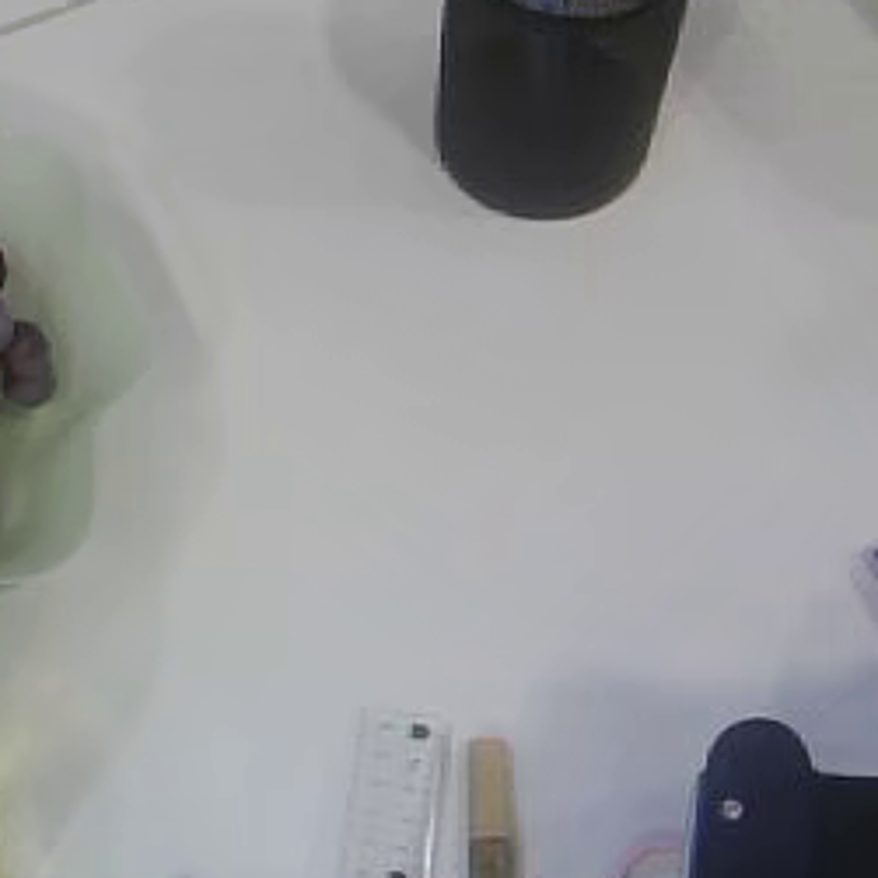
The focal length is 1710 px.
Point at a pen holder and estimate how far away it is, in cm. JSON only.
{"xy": [550, 96], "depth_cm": 56.3}
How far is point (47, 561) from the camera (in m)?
0.519
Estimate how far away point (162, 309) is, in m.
0.613
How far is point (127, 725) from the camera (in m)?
0.550
